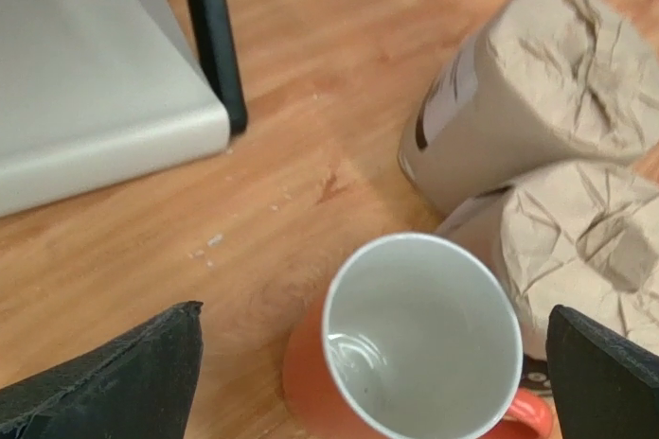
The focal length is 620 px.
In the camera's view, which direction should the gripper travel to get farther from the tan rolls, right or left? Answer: left
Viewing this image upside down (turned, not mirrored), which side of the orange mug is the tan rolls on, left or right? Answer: left
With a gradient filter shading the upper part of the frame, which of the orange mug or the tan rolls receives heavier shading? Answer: the tan rolls
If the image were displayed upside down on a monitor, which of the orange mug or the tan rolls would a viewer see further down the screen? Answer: the tan rolls
